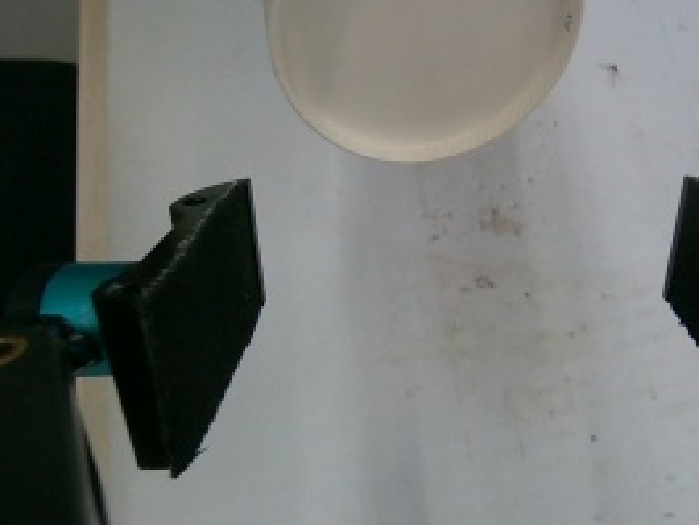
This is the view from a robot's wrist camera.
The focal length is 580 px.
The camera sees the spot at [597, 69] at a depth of 29.4 cm.
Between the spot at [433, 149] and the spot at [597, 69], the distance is 17.9 cm.
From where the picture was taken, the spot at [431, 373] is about 24.7 cm away.
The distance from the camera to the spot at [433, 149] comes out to 17.1 cm.
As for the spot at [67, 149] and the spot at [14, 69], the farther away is the spot at [14, 69].
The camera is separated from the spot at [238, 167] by 27.1 cm.
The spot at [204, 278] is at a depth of 8.8 cm.
